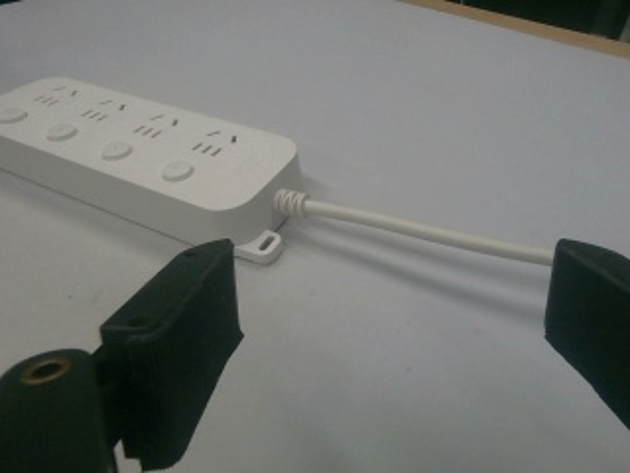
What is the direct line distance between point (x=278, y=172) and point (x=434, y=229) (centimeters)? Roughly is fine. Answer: 8
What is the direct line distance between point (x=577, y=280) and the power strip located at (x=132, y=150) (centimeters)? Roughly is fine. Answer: 22
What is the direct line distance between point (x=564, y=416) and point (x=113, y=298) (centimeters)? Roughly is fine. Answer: 20
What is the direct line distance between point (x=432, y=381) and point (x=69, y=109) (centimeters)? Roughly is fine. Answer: 26
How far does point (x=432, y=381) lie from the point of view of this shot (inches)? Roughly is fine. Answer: 7
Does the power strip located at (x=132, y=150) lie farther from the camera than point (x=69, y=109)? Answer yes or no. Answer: No.
